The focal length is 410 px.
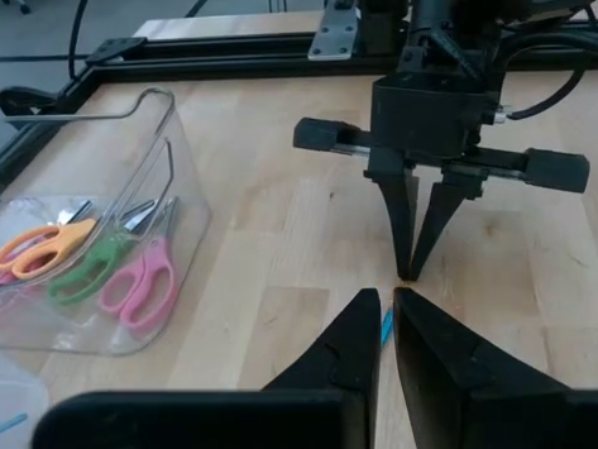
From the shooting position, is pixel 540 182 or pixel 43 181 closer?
pixel 540 182

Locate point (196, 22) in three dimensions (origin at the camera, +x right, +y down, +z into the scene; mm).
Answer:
(-145, -291, 608)

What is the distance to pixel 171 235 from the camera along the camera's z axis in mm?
347

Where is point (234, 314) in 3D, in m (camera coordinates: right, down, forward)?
(-0.044, 0.063, 0.294)

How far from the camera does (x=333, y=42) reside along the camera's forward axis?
1.568ft

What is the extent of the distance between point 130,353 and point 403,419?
0.186 metres

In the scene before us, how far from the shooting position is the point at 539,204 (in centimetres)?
30.1

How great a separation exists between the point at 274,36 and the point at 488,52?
14.30 inches

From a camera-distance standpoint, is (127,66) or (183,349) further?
(127,66)

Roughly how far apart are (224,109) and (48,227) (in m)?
0.208

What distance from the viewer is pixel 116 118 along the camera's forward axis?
493 mm

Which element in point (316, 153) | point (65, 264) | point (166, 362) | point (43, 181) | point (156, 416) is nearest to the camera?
point (156, 416)

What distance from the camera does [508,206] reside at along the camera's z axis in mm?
306

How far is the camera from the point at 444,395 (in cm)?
6.5

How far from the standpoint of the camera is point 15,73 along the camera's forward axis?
2.667 m

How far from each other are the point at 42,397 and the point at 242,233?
0.558ft

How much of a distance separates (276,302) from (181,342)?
0.225ft

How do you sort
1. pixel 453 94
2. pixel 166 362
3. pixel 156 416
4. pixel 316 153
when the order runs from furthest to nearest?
pixel 316 153 → pixel 166 362 → pixel 453 94 → pixel 156 416

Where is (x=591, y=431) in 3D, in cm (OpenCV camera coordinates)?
(2.6, 1.8, 3.3)

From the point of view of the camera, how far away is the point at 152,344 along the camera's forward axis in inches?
11.46

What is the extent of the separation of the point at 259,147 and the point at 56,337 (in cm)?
23.0

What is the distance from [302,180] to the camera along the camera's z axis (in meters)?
0.370

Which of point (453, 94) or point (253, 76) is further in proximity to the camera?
point (253, 76)
